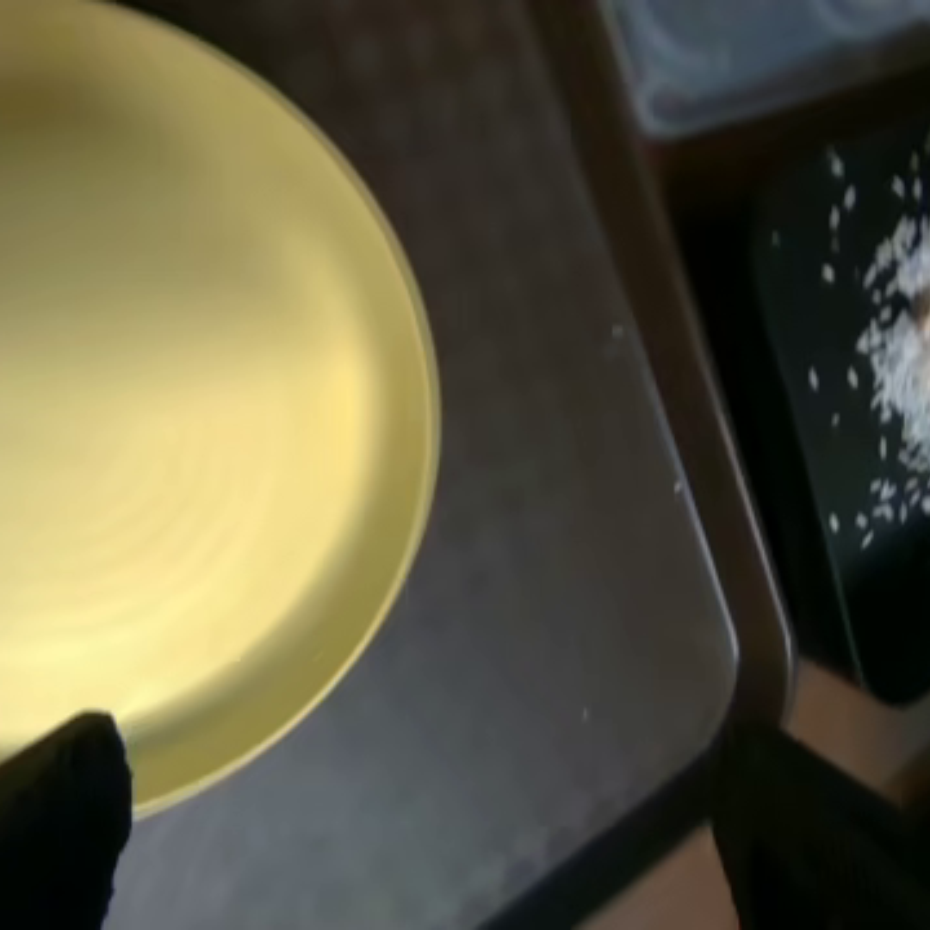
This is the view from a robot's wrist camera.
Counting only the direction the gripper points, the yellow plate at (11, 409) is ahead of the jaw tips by 11.4 cm.
